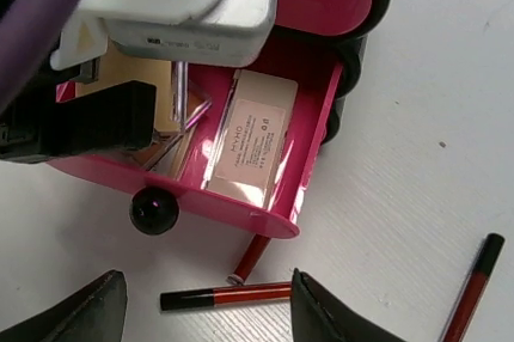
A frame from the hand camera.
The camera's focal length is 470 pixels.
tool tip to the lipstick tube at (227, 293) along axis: 97 mm
